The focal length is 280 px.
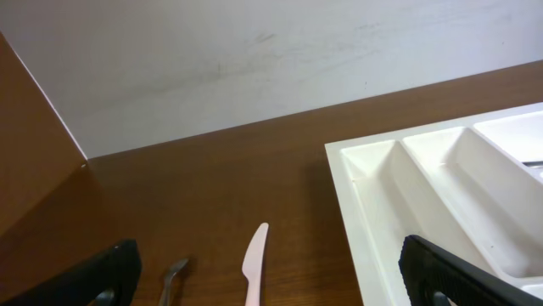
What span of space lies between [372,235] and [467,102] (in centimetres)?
33.9

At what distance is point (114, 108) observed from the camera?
608mm

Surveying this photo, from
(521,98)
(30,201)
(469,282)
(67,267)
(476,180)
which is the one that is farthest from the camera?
(30,201)

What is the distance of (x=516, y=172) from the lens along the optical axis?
0.262 meters

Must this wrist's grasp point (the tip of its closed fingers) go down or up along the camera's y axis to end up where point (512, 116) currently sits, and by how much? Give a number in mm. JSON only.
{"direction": "up", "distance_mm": 79}

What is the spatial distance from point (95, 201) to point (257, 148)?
309mm

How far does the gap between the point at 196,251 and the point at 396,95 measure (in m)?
0.477

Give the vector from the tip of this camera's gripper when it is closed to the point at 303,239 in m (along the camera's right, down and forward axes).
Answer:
(0.035, 0.063, 0.215)

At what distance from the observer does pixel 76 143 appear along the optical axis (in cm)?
65.6

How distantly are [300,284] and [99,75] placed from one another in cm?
57.7

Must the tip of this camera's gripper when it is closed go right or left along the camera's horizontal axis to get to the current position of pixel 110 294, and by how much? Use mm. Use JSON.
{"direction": "left", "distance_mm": 47}

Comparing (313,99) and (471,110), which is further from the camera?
(313,99)

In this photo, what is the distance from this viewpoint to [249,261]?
29.8 cm

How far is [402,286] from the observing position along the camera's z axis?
0.239m

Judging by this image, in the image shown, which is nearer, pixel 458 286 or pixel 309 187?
pixel 458 286

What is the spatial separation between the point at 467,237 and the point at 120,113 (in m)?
0.654

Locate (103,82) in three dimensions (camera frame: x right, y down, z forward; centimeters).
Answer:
(-36.1, -15.1, 58.1)

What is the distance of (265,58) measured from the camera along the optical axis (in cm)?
54.7

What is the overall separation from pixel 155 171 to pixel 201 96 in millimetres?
182

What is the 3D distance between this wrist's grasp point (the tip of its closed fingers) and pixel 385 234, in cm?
23.5

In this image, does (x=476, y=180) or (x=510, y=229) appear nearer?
(x=510, y=229)

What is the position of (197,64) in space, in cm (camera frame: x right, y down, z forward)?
(-15.3, -18.1, 55.6)

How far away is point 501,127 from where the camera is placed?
1.091ft

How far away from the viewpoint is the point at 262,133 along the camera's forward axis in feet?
1.859

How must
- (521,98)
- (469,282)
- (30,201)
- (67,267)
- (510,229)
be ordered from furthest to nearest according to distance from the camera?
(30,201)
(521,98)
(67,267)
(510,229)
(469,282)

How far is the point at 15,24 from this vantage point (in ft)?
1.750

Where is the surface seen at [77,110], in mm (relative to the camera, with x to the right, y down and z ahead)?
(-440, -97, 616)
